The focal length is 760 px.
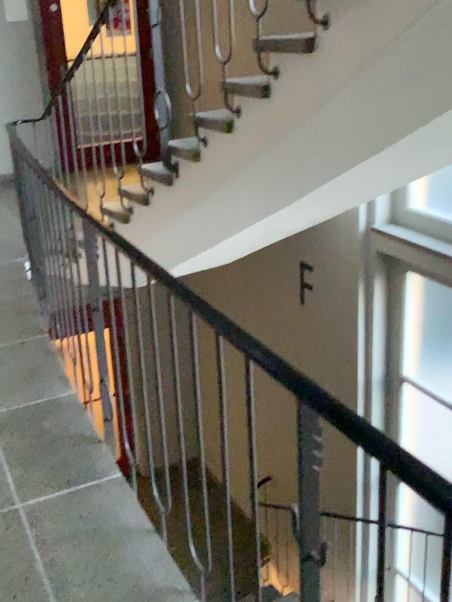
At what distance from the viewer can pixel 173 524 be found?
7.31ft

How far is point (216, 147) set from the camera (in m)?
3.12

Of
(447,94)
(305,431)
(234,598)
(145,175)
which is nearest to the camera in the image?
(305,431)

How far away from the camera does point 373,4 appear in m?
2.09

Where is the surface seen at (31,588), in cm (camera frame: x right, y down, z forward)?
(-56, 82, 220)

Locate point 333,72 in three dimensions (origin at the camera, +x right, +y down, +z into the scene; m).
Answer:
(0.34, -0.71, 2.34)

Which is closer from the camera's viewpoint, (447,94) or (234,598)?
(234,598)

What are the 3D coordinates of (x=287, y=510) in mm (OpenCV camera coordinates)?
(112, 385, 1430)

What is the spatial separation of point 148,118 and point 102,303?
133 cm

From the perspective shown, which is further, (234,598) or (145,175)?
(145,175)

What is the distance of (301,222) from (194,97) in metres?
1.03

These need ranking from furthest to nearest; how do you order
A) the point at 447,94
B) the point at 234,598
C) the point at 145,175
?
the point at 145,175
the point at 447,94
the point at 234,598

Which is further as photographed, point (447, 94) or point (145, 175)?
point (145, 175)

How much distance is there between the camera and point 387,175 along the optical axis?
334 centimetres

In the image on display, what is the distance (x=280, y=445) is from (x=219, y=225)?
2358mm

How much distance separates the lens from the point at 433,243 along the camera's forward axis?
4.86 meters

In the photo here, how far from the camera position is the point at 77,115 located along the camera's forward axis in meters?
4.16

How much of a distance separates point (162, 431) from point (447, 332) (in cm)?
333

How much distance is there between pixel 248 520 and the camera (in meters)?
1.49

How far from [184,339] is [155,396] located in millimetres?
345

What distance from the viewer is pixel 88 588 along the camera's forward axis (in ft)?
7.19

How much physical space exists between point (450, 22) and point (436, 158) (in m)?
1.19

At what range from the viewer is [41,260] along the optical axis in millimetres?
3739
